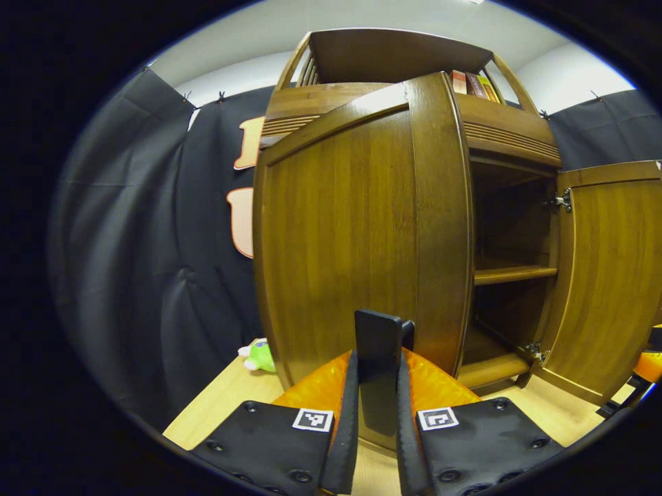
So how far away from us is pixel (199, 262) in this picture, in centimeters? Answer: 81.8 cm.
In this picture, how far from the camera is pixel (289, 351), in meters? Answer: 0.293 m.
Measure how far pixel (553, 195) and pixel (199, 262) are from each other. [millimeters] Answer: 1150 mm.
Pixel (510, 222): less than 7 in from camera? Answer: No.
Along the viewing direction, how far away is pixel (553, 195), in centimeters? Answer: 24.7 cm.
